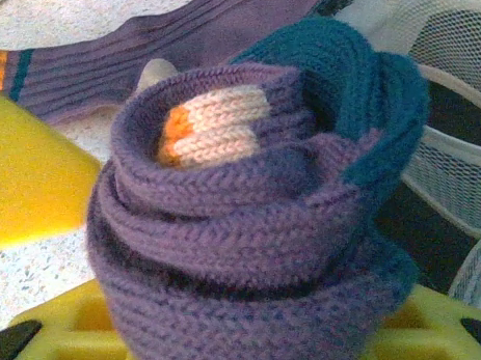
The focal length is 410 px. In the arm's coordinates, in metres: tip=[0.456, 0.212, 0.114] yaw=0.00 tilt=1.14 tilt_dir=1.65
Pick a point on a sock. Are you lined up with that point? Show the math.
Sock: pixel (61, 82)
Spot straight below the gripper: (248, 276)
Offset right in the picture ≈ -0.149 m
Offset up in the picture ≈ 0.173 m
Picture right, in the arm's axes = (cos(yaw), sin(yaw)) = (cos(0.00), sin(0.00)) = (1.000, 0.000)
Picture up, in the arm's axes = (-sin(yaw), cos(yaw)) = (0.000, 1.000)
Move = offset right × picture right + offset up × picture up = -0.149 × (1.000, 0.000) + 0.173 × (0.000, 1.000) = (-0.149, 0.173) m
Target = tip + move = (0.456, 0.212) + (-0.149, 0.173) = (0.307, 0.385) m
Length of the move = √((-0.149)² + 0.173²) = 0.228 m
Lined up (within 0.02 m)? 0.228 ≥ 0.02, so no
